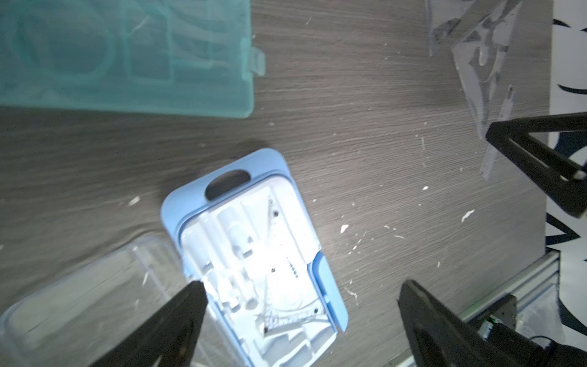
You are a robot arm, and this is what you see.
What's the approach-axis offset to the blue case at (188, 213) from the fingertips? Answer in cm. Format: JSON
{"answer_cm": 6.4}

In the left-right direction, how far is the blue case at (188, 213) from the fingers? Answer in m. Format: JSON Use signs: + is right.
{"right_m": -0.081}

